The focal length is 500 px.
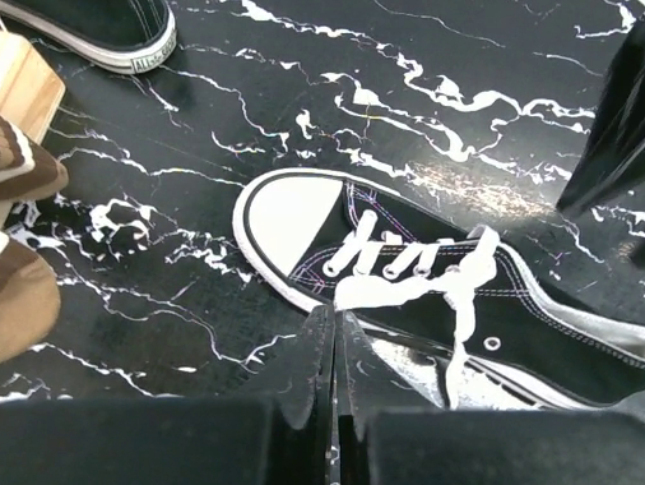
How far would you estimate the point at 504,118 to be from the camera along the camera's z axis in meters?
0.356

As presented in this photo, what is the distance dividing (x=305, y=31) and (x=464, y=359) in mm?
262

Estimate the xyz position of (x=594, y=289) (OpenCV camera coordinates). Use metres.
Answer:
(0.181, 0.031, 0.320)

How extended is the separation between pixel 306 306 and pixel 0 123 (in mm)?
179

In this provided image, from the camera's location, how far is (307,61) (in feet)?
1.212

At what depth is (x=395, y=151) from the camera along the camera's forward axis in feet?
1.144

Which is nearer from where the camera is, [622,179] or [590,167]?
[622,179]

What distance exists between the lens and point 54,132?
0.353 meters

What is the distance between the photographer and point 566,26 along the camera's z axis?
0.379 meters

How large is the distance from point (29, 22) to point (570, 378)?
16.62 inches

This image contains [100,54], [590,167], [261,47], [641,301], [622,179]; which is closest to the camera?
[622,179]

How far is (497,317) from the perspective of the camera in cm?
26.4

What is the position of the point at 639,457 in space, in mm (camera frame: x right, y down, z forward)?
(21, 14, 31)

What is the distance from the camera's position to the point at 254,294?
0.320 metres

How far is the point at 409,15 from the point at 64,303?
0.319 metres

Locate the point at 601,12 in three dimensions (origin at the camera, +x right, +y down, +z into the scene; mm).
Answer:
(219, -181, 383)

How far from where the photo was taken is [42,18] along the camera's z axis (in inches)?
13.73

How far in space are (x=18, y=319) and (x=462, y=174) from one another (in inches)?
11.04

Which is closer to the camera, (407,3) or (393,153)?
(393,153)

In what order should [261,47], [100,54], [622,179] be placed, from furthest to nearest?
[261,47]
[100,54]
[622,179]

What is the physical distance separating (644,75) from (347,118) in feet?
0.664

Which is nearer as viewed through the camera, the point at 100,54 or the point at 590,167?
the point at 590,167

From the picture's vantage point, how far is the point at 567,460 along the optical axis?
31 mm
